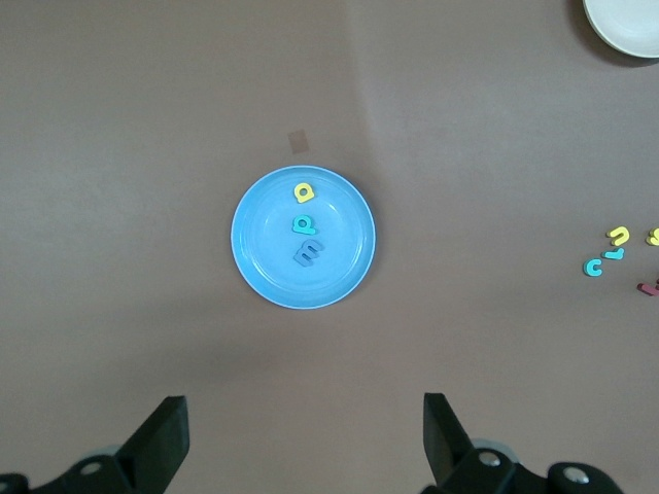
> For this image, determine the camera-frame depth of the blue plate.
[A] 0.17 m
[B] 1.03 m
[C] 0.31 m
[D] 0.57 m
D
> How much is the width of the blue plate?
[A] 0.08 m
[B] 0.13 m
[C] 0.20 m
C
